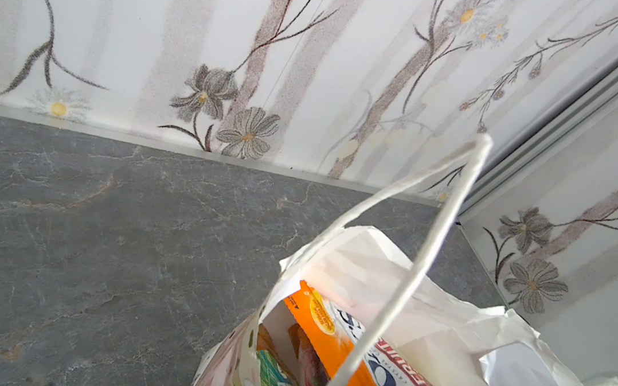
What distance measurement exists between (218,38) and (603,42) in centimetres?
68.2

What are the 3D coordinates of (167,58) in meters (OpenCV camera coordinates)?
(-0.190, -0.169, 0.486)

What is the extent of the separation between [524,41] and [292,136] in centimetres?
40.7

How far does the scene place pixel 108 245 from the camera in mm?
400

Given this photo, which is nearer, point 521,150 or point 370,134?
point 370,134

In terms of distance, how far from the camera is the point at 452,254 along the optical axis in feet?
2.727

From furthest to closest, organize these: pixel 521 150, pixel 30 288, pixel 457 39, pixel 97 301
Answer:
pixel 521 150
pixel 457 39
pixel 97 301
pixel 30 288

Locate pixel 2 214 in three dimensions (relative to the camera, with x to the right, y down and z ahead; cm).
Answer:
(-31.7, 2.1, 34.8)

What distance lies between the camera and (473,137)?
862 mm

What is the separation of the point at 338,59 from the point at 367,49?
1.75 inches

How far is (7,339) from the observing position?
0.294 metres

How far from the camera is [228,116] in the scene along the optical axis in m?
0.591

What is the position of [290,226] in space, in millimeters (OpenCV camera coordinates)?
(-32, 48, 600)

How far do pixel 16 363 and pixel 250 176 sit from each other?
39.2cm

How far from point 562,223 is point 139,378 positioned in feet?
2.731

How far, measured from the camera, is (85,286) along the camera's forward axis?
35.9 cm

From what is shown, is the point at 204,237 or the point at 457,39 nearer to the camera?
the point at 204,237

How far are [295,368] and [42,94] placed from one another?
1.484 ft

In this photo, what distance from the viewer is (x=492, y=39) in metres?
0.679

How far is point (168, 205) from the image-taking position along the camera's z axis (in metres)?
0.483

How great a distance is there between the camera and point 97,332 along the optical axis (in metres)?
0.343

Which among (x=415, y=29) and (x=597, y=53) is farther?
(x=597, y=53)

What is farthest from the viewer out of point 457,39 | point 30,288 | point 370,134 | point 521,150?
point 521,150
